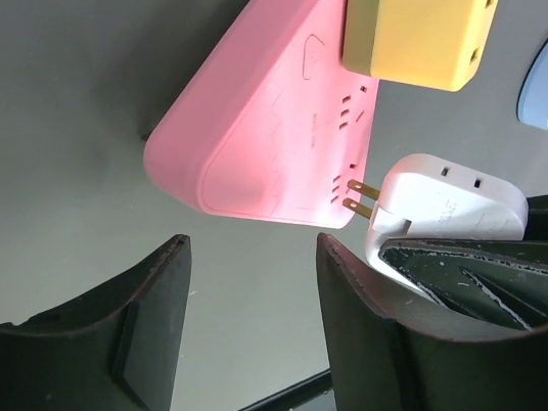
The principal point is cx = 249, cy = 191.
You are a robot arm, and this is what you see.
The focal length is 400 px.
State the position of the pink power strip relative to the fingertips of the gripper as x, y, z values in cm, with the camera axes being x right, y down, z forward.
0.1, -3.6, -1.2
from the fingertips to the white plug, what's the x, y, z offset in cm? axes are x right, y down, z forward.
7.9, -1.5, 1.0
